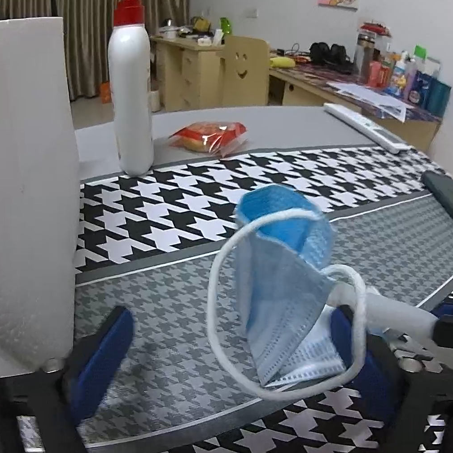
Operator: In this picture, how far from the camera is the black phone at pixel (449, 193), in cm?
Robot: The estimated depth of the black phone at pixel (449, 193) from the camera is 27.9cm.
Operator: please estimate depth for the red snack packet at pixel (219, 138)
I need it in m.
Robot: The z-distance from the camera to the red snack packet at pixel (219, 138) is 0.285m.
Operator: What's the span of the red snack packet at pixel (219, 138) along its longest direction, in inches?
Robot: Measured along its longest side, the red snack packet at pixel (219, 138) is about 3.4in.
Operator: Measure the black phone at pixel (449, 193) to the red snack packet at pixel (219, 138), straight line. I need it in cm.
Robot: The black phone at pixel (449, 193) and the red snack packet at pixel (219, 138) sit about 30.5cm from each other.
